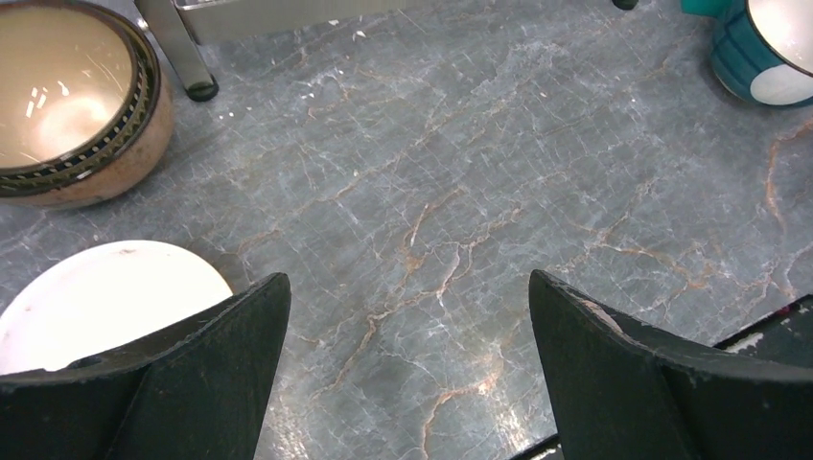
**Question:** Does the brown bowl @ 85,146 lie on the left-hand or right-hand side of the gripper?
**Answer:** The brown bowl @ 85,146? left.

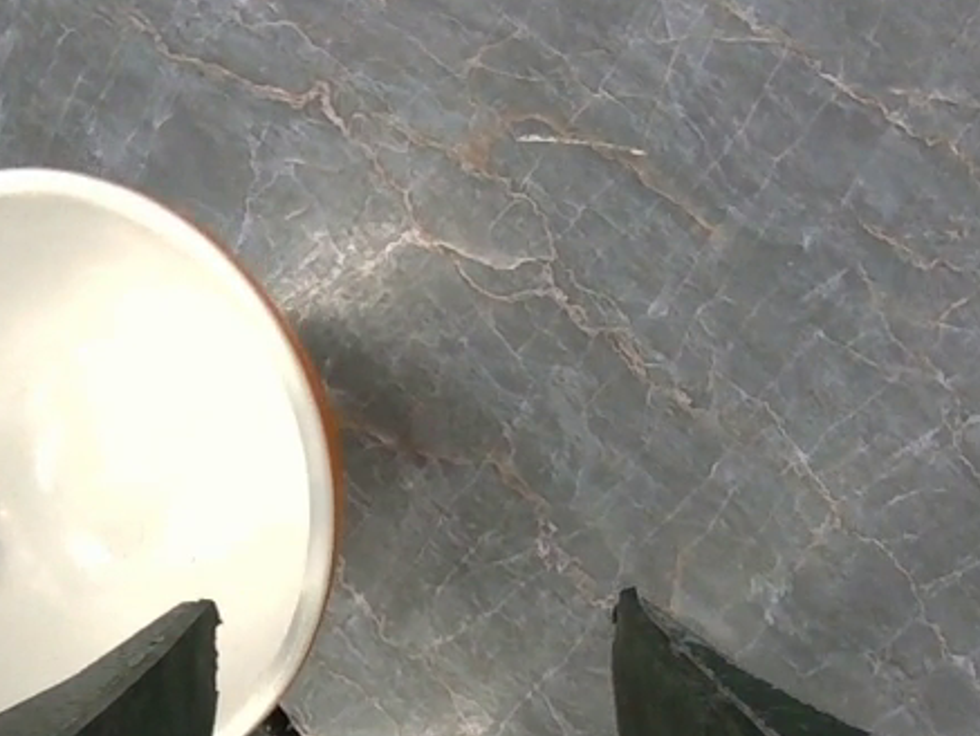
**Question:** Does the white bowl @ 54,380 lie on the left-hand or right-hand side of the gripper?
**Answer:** The white bowl @ 54,380? left.

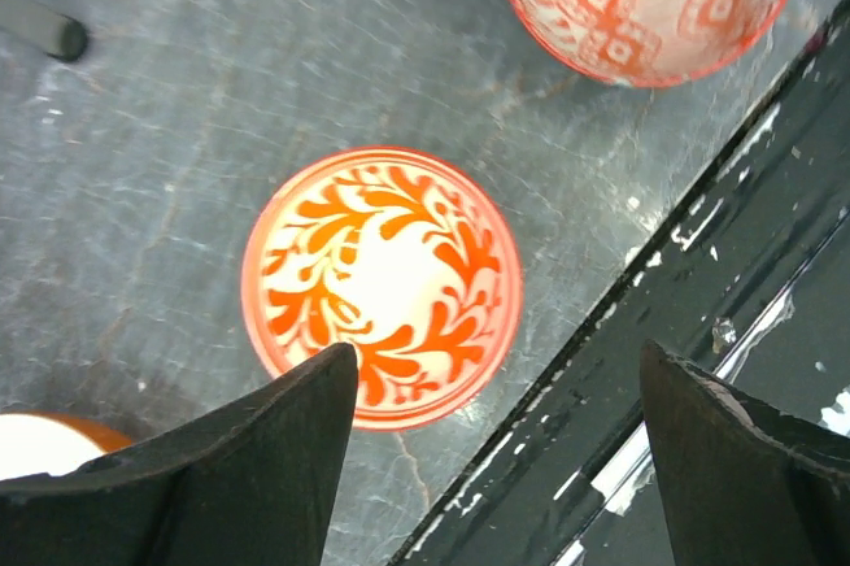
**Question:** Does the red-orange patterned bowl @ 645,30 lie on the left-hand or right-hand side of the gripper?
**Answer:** The red-orange patterned bowl @ 645,30? right.

